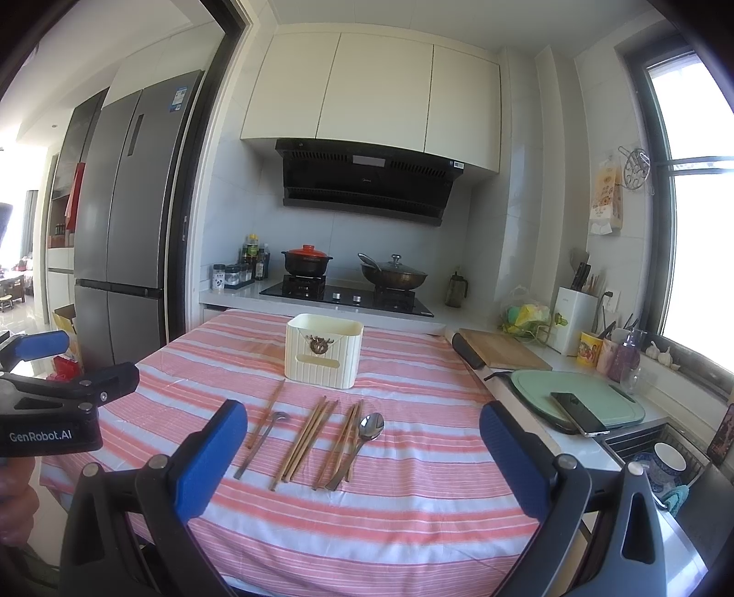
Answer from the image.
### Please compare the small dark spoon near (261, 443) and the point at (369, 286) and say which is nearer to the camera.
small dark spoon near (261, 443)

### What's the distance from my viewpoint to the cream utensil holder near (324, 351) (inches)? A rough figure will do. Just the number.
23

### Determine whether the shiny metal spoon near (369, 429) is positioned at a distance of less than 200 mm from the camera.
no

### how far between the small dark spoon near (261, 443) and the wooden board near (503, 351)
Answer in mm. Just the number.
690

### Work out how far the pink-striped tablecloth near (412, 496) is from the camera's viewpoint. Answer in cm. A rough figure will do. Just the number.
32

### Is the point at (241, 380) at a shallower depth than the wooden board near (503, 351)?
yes

